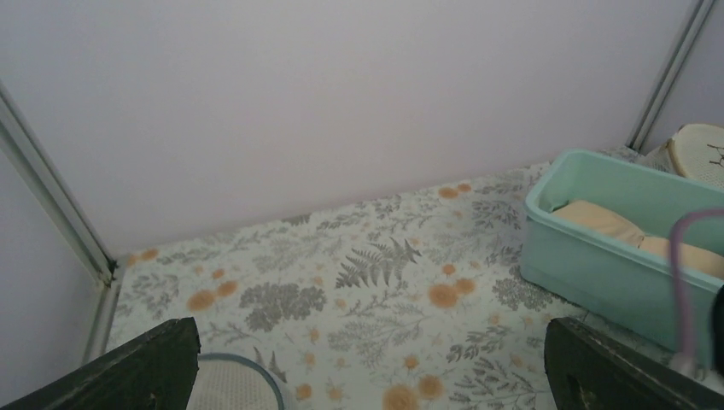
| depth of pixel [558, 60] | 69.9 centimetres |
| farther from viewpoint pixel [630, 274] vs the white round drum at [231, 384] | pixel [630, 274] |
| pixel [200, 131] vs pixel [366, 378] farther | pixel [200, 131] |
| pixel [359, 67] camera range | 58.7 centimetres |
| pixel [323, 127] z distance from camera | 62.9 centimetres |
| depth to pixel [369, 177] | 72.4 centimetres |
